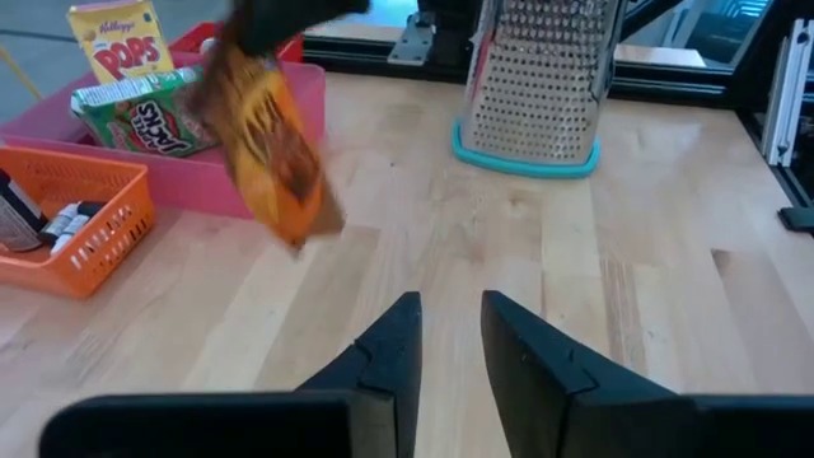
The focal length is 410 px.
Turning the image 90 degrees clockwise, in which half would the green carton @ (131, 110) land, top or bottom?
Top
If I add a logo on one half, which half makes it overlap the part of the green carton @ (131, 110), left or right?
Left
